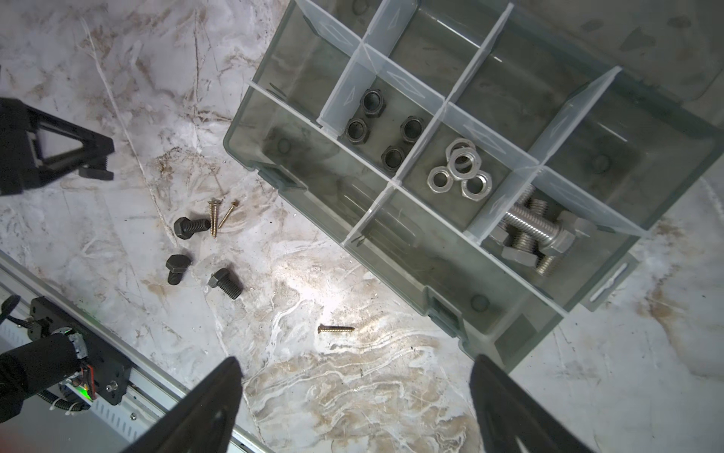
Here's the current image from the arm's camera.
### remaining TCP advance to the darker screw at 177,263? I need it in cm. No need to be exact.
19 centimeters

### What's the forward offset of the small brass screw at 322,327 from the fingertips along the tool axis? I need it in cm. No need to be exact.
14 centimeters

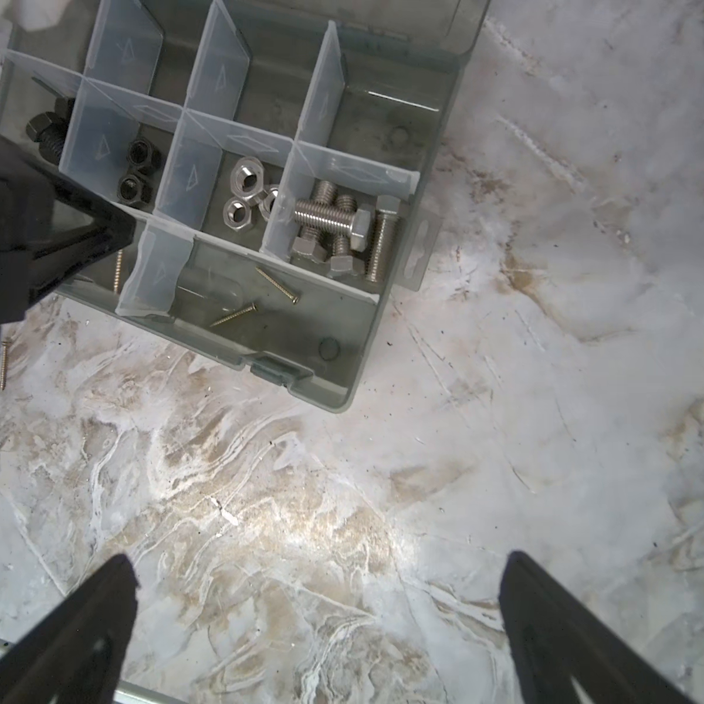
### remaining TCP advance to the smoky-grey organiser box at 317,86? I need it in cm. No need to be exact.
20 centimeters

